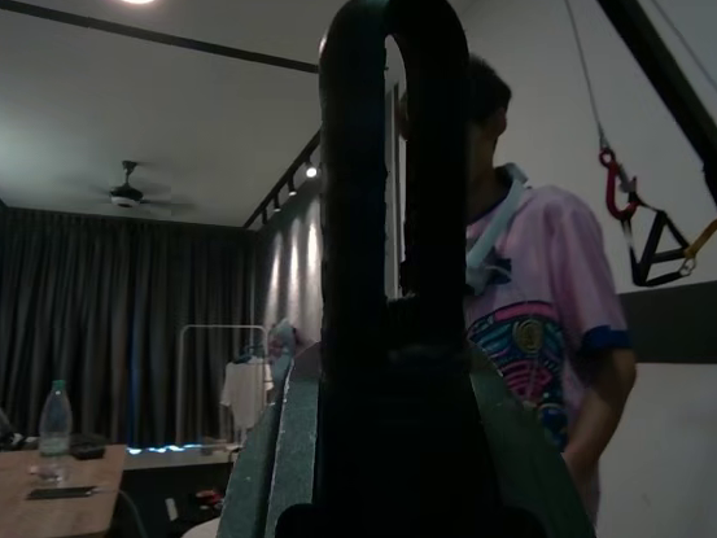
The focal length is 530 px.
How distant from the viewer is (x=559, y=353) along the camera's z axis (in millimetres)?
893

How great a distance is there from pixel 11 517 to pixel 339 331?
1.432m

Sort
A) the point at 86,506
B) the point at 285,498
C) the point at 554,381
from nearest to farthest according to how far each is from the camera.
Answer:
the point at 285,498
the point at 554,381
the point at 86,506

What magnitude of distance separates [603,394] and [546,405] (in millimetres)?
106

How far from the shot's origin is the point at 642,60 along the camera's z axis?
1.031 meters

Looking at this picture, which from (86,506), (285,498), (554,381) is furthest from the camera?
(86,506)

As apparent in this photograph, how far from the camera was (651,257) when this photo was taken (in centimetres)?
109.7

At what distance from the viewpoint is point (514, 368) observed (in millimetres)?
889

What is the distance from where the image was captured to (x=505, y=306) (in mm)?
917

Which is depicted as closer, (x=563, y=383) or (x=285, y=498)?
(x=285, y=498)

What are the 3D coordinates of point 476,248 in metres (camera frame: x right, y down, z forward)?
(0.211, -0.038, 0.950)

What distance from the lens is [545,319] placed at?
0.897 meters

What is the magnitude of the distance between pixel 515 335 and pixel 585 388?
152 mm

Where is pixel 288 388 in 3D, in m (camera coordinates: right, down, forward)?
(-0.010, 0.018, 0.077)

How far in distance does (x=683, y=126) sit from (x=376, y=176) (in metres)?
1.154

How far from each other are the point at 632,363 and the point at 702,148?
0.432 meters

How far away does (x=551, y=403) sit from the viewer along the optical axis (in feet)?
2.851

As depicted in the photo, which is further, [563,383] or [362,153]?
[563,383]

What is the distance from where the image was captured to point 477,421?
0.076 metres

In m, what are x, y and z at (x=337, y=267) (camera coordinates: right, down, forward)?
(-0.003, 0.000, 0.071)

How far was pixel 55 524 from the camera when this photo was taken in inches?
44.40
